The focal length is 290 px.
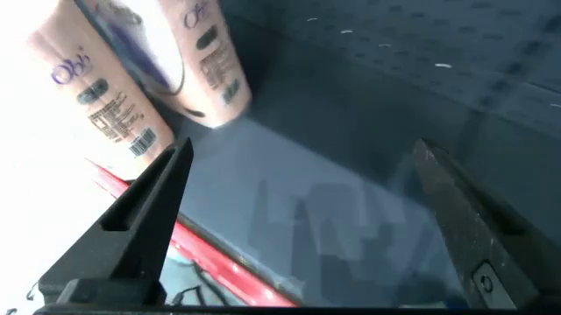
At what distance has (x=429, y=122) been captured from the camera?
1.106 feet

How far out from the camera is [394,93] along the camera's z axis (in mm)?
360

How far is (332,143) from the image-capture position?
1.082ft

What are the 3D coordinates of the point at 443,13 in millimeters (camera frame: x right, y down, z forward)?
(164, -149, 292)

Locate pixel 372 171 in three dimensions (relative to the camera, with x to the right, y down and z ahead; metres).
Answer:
(0.096, 0.014, 0.311)

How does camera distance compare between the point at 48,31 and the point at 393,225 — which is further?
the point at 393,225

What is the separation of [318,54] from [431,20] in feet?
0.47

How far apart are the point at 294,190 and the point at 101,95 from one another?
0.20 meters

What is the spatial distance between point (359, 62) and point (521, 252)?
1.157ft

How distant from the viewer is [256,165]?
0.32 meters

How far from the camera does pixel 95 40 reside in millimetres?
209

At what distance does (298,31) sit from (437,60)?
184 millimetres

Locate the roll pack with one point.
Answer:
(129,80)

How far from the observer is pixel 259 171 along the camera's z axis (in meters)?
0.32

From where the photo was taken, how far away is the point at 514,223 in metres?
0.08

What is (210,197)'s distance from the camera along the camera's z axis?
30.8cm

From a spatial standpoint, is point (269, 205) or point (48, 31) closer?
point (48, 31)
